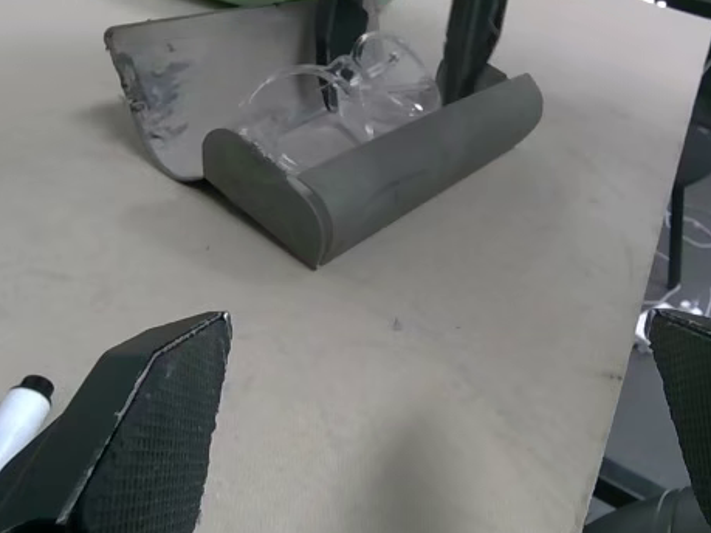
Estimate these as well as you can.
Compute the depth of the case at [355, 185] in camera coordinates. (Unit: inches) I'd say 7.7in.
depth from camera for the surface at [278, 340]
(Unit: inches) 6.6in, roughly.
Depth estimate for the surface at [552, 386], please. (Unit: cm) It's roughly 17.0cm from the lens.
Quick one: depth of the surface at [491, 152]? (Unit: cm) About 25.9cm from the camera.
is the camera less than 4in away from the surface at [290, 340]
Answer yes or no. no
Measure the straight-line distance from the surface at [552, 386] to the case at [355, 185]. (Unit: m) Just about 0.086m.
